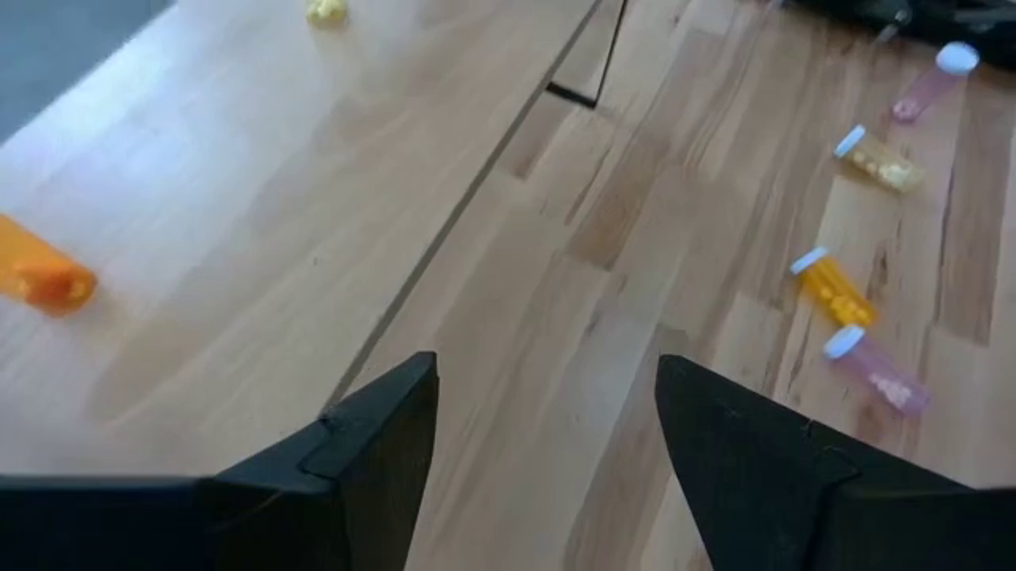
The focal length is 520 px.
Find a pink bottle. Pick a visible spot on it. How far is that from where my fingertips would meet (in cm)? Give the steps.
Where the fingertips would meet: at (559, 379), depth: about 11.0 cm
Pink bottle: at (851, 351), depth: about 35.1 cm
Ahead = object depth - fingertip depth = 35.1 - 11.0 = 24.1 cm
Right of the fingertips: about 22.4 cm
Down from the fingertips: about 2.3 cm
Total distance = sqrt(ahead^2 + right^2 + down^2) = sqrt(24.1^2 + 22.4^2 + 2.3^2) = 33.0 cm
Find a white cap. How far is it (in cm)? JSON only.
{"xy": [958, 57], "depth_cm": 40.0}
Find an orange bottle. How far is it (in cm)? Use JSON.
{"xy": [43, 278], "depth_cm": 18.5}
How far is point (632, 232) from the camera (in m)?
0.394
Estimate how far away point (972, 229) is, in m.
0.406
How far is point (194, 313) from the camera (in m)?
0.194
